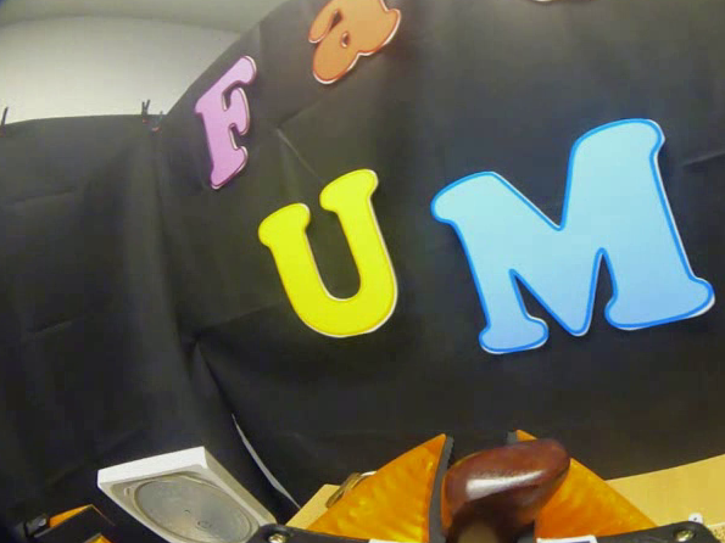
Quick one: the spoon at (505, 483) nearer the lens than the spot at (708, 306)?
yes
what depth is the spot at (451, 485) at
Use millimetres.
approximately 81 mm
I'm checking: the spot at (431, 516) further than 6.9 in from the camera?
no
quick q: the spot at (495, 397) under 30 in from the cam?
yes
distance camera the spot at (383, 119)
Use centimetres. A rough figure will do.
approximately 59 cm
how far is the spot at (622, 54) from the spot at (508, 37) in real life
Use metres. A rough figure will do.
approximately 0.17 m
